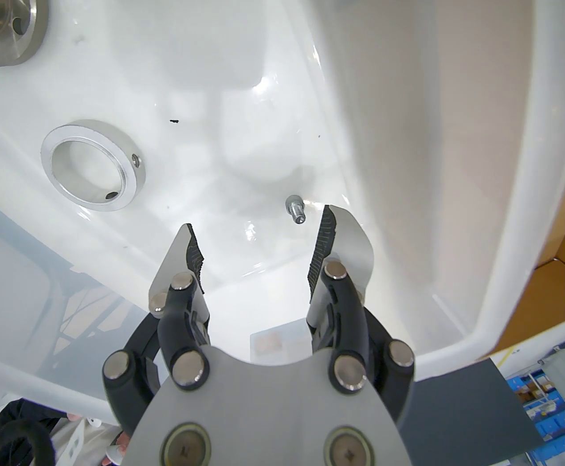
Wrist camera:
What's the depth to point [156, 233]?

154 millimetres

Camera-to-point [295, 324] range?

151 millimetres

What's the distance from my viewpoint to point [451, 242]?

83 millimetres

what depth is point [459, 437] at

615 millimetres

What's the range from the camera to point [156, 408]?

50 millimetres

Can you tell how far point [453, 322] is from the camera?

107 millimetres

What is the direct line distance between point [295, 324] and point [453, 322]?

92 millimetres

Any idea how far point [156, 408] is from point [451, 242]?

109 millimetres

